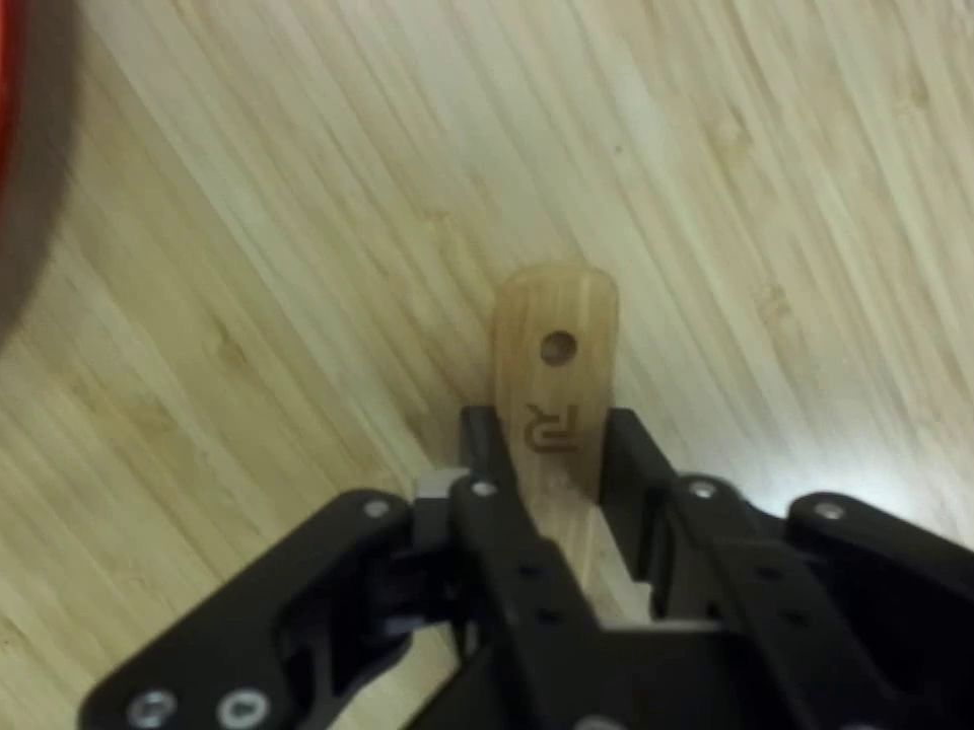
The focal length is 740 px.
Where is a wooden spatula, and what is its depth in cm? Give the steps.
Position in the image: (556, 303)
Edges: (498, 413), (604, 423)
Size in pixels = sqrt((604 - 498)**2 + (423 - 413)**2) = 106 px
Actual size ~ 2.3 cm
Distance = focal length * actual size / size in pixels = 740 * 2.3 / 106 = 16.1 cm
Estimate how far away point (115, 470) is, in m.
0.182
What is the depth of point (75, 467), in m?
0.181
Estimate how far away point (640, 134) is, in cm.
15.9
